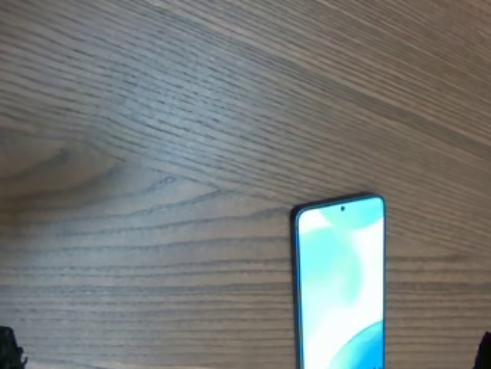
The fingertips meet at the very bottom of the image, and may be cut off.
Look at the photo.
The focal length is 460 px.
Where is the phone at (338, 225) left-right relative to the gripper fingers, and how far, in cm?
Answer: That's 6.8 cm right.
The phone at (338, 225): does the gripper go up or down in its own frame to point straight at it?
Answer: It's down in the gripper's frame.
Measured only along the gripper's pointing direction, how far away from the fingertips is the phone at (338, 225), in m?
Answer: 0.205 m or so.
